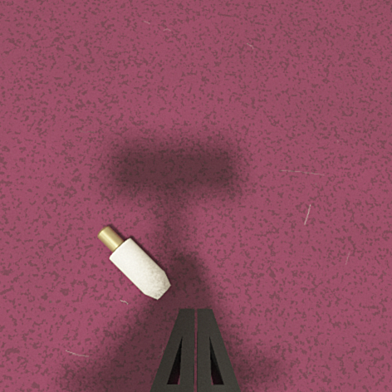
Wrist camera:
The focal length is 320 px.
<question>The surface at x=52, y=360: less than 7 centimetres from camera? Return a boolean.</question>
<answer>false</answer>
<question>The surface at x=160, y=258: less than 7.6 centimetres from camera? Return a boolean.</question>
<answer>false</answer>
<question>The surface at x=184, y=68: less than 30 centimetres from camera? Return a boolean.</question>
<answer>true</answer>
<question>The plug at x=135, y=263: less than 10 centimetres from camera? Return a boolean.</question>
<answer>false</answer>
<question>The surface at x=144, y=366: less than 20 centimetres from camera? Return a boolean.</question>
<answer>true</answer>
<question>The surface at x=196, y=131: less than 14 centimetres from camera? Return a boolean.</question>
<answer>false</answer>
